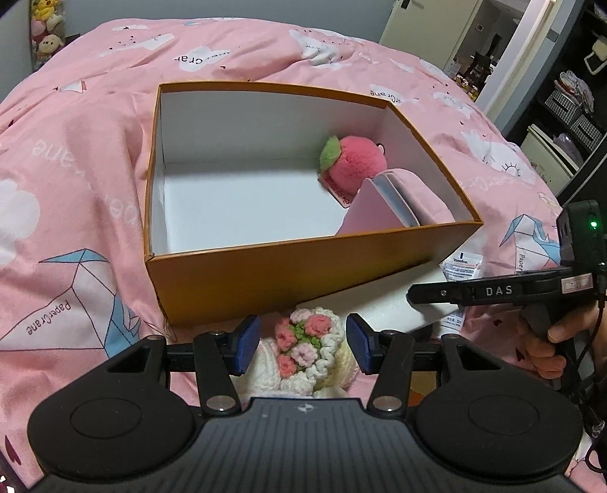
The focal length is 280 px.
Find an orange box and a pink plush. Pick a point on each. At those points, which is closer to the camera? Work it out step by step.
Orange box: at (288, 273), depth: about 19.8 cm
Pink plush: at (353, 163), depth: about 34.0 cm
Depths: 19.8 < 34.0
Closer: orange box
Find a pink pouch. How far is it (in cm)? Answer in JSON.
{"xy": [395, 205], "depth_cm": 24.4}
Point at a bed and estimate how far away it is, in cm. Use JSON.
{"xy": [95, 159], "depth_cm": 20.6}
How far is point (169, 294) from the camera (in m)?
0.173
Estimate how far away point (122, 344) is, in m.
0.175
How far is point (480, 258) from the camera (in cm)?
30.7
